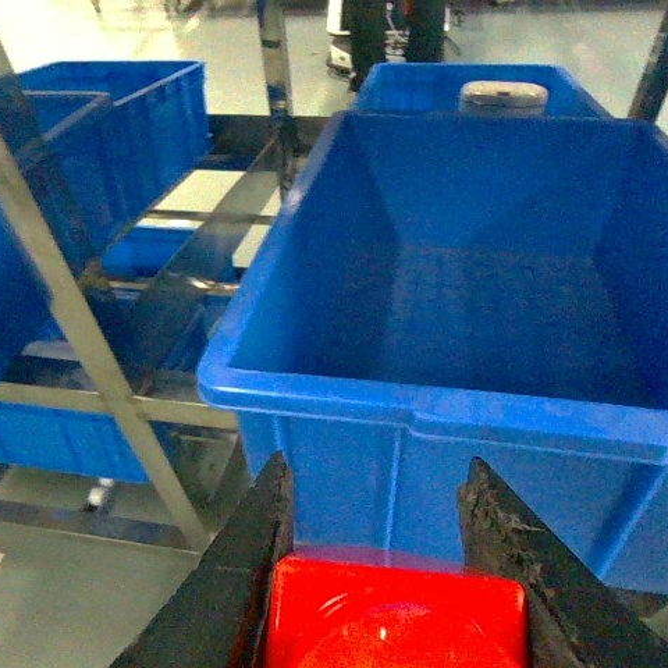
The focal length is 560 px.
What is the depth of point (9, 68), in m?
0.36
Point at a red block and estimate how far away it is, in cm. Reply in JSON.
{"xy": [350, 606], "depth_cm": 6.6}
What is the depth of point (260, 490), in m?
0.08
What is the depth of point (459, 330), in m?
0.61
